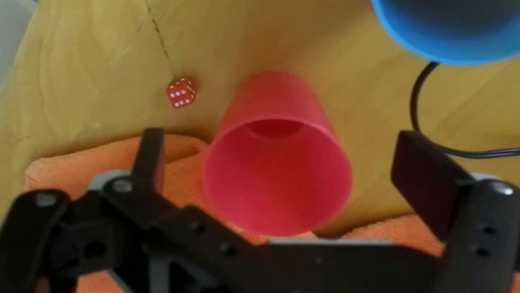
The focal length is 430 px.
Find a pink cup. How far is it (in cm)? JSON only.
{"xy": [276, 166], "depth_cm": 27.6}
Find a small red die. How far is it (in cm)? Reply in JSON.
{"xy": [180, 90], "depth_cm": 28.5}
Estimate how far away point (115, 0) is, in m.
0.279
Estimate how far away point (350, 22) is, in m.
0.264
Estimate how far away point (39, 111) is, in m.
0.329
